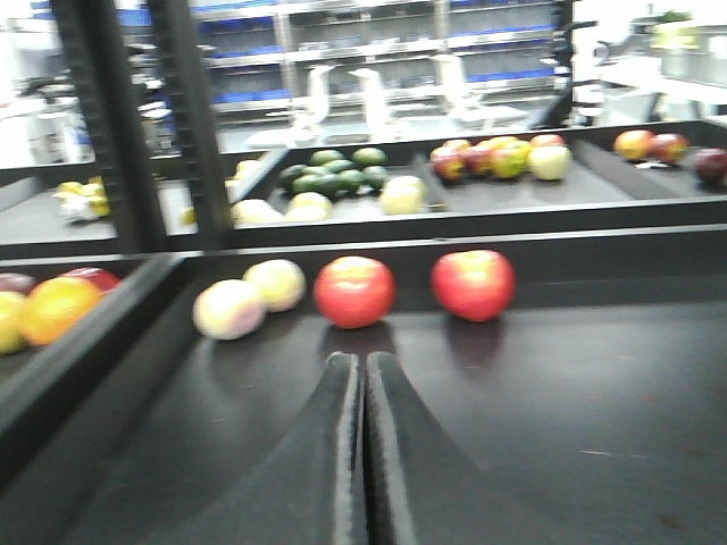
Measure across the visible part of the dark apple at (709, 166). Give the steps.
True span ~ 7.2 cm
Edge pixels: (709, 149), (709, 184)
Apparent span = 184 - 149 = 35 px
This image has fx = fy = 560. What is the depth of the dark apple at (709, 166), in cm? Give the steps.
Depth = focal length * true span / apparent span = 560 * 7.2 / 35 = 115.2 cm
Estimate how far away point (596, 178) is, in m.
1.305
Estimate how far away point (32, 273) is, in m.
0.893
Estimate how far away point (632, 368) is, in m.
0.604
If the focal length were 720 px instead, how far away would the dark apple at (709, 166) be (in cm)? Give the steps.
Depth = focal length * true span / apparent span = 720 * 7.2 / 35 = 148.1 cm
